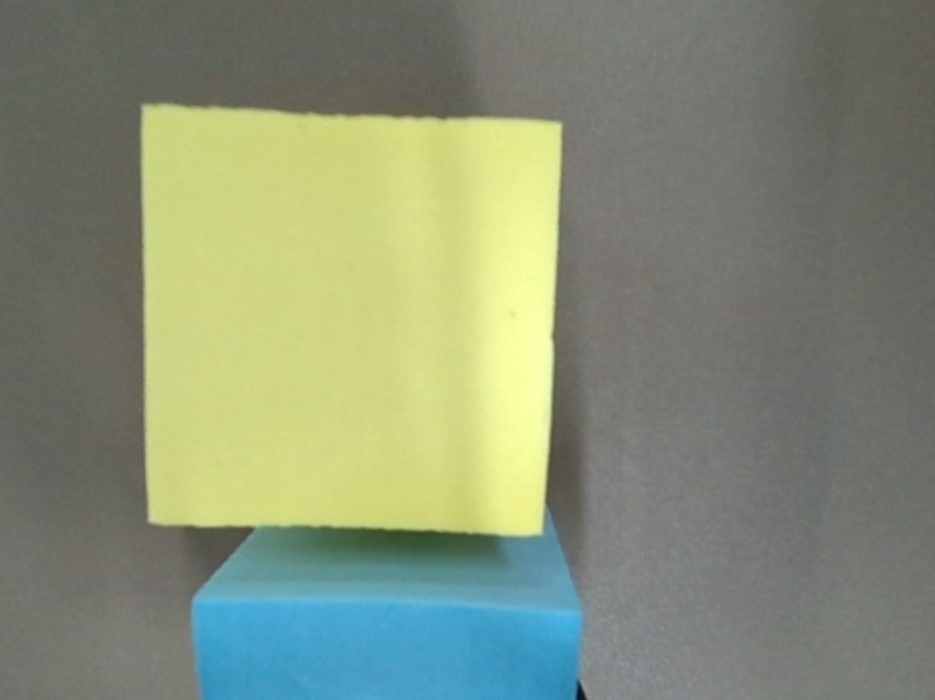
3.7 centimetres: is the yellow block at (349, 269) wider than that? Write 1 for yes and 0 for no.
1

What's the camera depth reading for the light blue block at (388, 673), in cm? Roughly is fine. Don't use digits.
Twelve centimetres.

